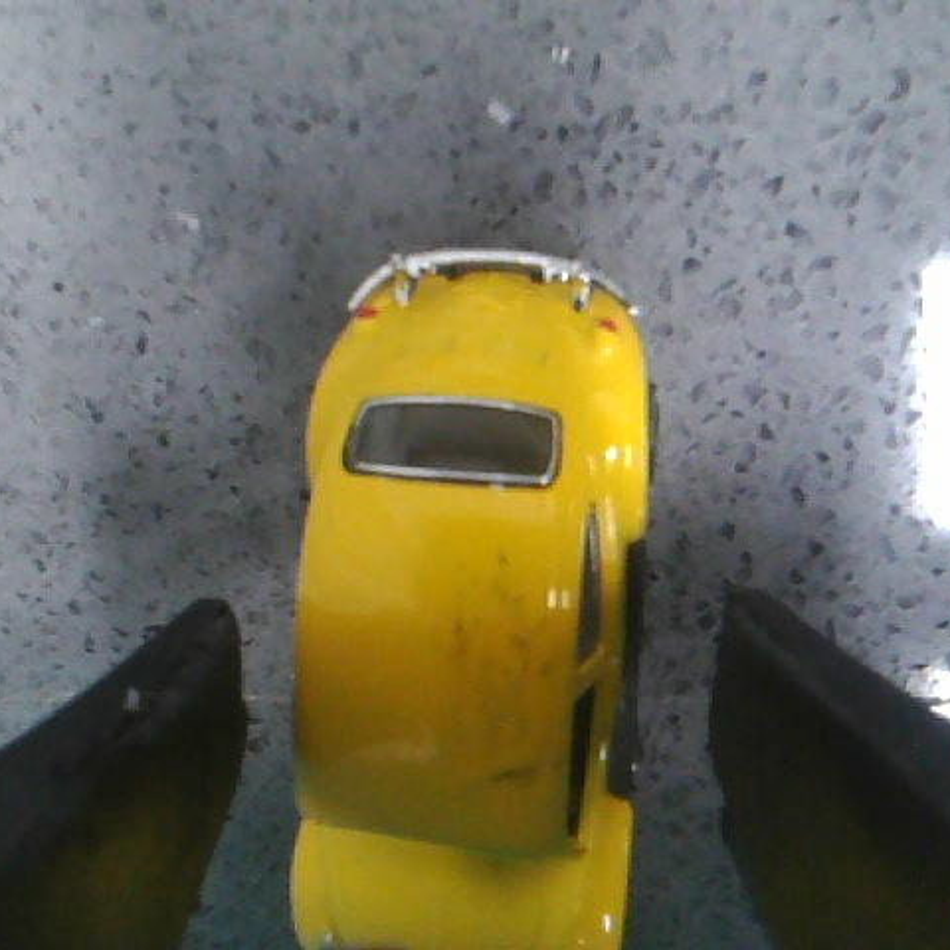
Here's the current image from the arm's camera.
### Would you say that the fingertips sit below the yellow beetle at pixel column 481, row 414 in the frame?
yes

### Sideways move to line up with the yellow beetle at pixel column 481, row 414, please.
0.2 cm to the right

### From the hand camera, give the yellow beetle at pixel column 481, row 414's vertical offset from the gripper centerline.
3.7 cm up

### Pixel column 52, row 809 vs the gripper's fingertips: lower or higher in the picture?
lower

